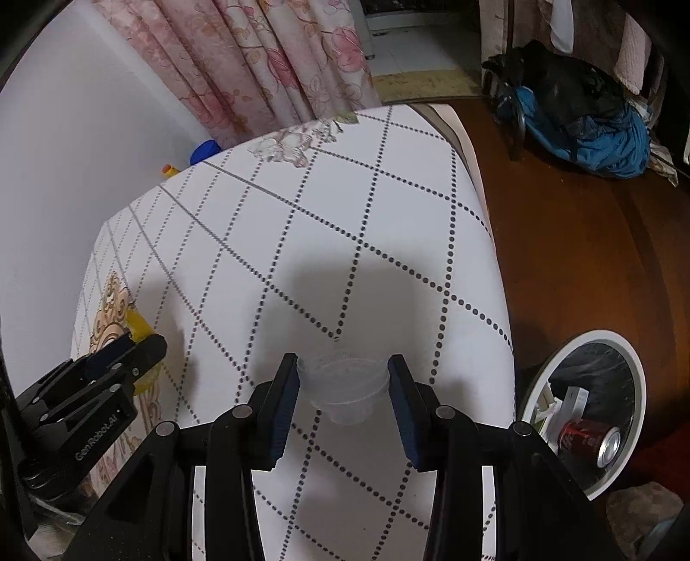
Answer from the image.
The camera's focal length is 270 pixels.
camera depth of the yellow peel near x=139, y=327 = 14.6 cm.
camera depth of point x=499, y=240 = 55.8 cm.
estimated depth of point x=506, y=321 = 12.9 cm.
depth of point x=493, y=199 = 59.3 cm.
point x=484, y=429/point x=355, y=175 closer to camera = Point x=484, y=429.
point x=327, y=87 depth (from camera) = 62.0 cm.
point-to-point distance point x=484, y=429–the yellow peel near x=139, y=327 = 20.5 cm.
